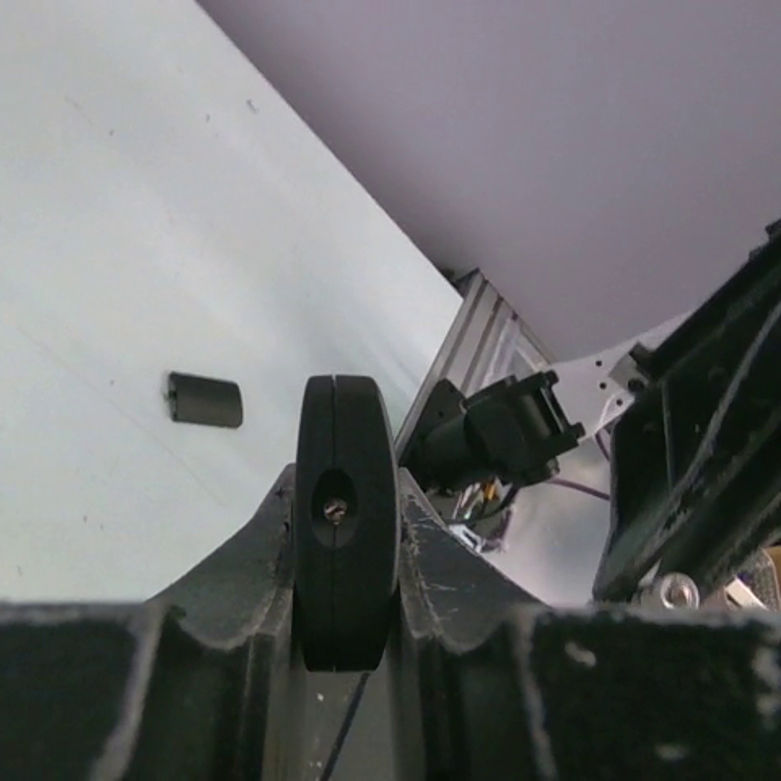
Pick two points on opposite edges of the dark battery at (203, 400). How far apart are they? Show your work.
Physical size ≈ 5.8 cm
Opposite edges: (167, 396), (241, 405)
Size in the image = √((241 - 167)² + (405 - 396)²) = 75 px
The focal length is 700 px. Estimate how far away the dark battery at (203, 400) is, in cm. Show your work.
Distance = focal length × physical size / size in the image = 700 × 5.8 / 75 = 54.1 cm
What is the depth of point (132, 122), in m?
0.594
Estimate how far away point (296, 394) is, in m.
0.592
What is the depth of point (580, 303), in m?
0.848
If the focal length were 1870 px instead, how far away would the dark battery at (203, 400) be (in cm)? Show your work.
Distance = focal length × physical size / size in the image = 1870 × 5.8 / 75 = 144.6 cm
